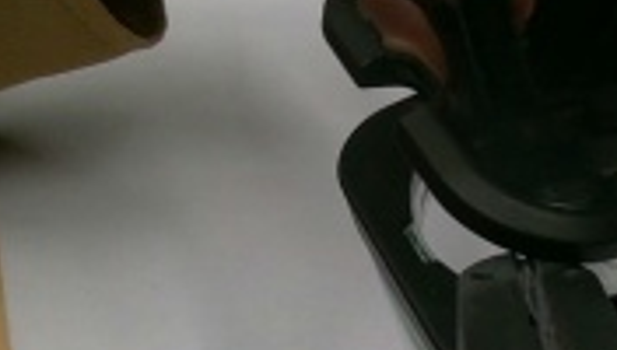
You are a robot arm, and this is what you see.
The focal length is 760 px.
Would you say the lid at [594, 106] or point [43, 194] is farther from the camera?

It would be point [43, 194].

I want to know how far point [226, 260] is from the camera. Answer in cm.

It's 26 cm away.

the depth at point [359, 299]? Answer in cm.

23 cm from the camera.

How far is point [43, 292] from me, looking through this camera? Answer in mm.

Its depth is about 266 mm.

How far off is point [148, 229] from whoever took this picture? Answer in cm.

27 cm from the camera.

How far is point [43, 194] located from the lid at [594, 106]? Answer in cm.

About 22 cm.

